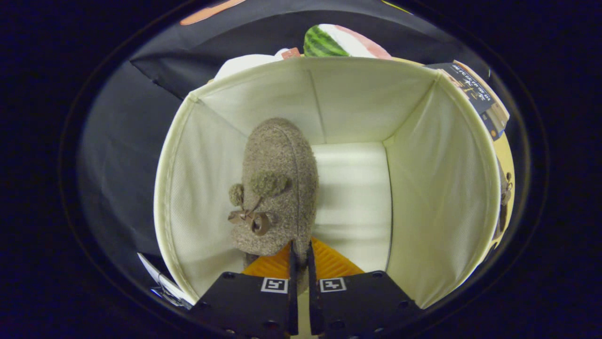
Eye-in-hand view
Where along the depth axis is the surface at <421, 148>, counting from the camera?
[1] 4 inches [2] 9 inches
Answer:
[1] 4 inches
If you measured from the camera, would the surface at <335, 129> or the surface at <420, 158> be closer?
[1] the surface at <420, 158> [2] the surface at <335, 129>
Answer:
[1] the surface at <420, 158>
How far are the surface at <325, 145> and the surface at <385, 167> from each other?
[1] 7 inches [2] 4 inches
Answer:
[2] 4 inches
